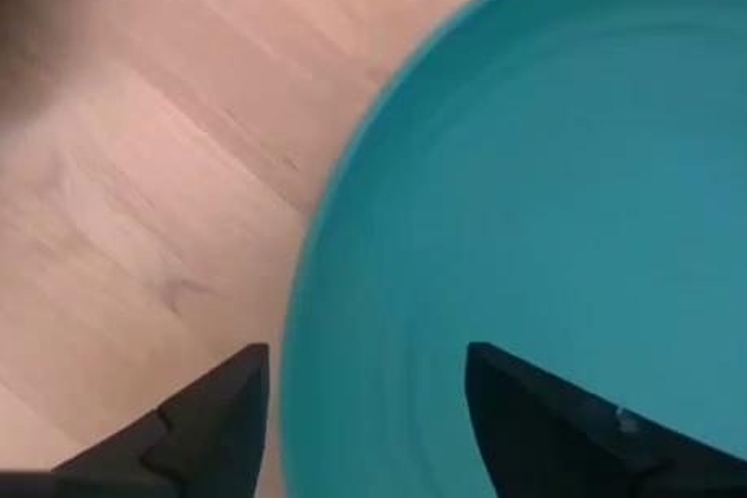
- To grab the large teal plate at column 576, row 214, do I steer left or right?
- Right, I think.
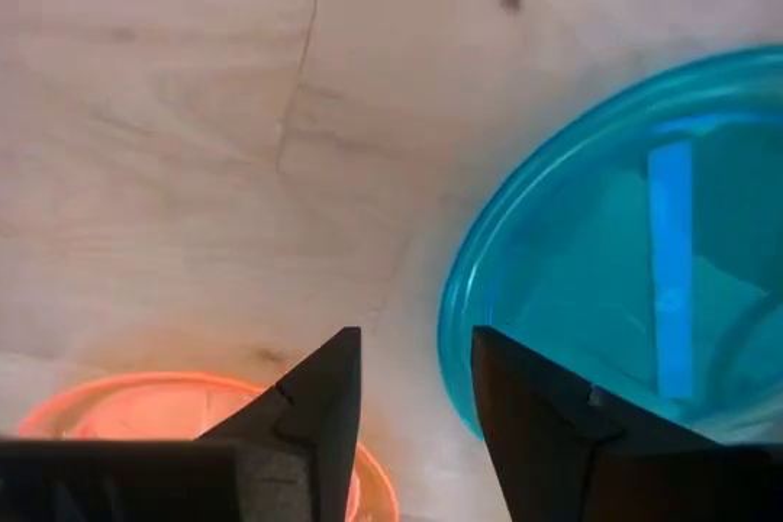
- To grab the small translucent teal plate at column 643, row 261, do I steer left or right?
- Right, I think.
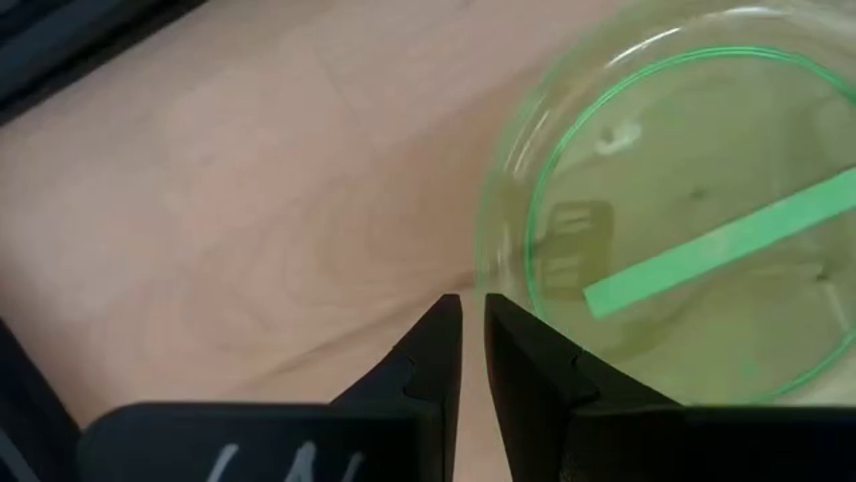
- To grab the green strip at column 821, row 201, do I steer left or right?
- Right, I think.
